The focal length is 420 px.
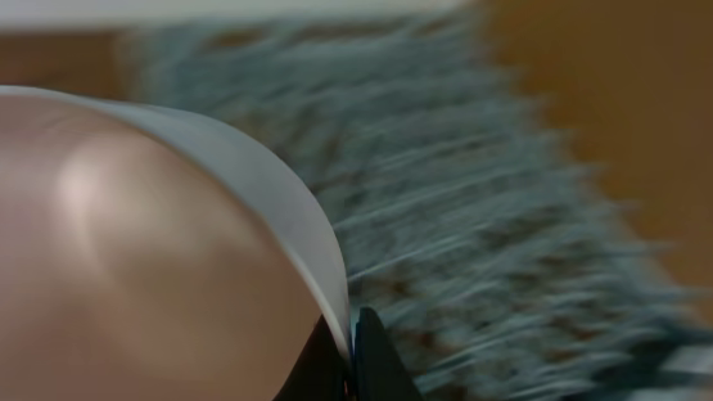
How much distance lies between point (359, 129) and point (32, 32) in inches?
14.65

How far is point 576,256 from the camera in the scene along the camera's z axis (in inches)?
19.74

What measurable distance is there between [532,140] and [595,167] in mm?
98

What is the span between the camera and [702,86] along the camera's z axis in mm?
483

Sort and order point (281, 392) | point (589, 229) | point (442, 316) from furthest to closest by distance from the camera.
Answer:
point (589, 229)
point (442, 316)
point (281, 392)

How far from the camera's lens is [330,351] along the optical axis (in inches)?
2.97

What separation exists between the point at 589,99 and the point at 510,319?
13.72 inches

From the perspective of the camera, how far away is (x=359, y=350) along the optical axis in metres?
0.076

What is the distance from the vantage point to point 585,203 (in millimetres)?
559

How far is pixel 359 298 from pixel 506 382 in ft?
0.504

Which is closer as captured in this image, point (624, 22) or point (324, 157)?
point (324, 157)

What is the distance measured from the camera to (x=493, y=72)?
2.098ft

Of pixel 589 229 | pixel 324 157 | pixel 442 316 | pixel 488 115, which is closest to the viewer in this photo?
pixel 442 316

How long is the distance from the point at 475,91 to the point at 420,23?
125 millimetres

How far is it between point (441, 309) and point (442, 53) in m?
0.348

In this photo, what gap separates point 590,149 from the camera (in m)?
0.602

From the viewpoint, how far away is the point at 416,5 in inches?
25.80

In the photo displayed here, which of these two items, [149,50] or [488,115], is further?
[488,115]

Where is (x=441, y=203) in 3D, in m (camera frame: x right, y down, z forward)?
(0.094, 0.003, 0.472)

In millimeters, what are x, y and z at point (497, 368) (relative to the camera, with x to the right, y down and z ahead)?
(130, 155, 391)

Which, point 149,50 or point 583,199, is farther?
point 583,199

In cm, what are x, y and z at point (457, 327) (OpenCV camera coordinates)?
(9.6, 12.0, 40.2)

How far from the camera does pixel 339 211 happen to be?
42.9 centimetres
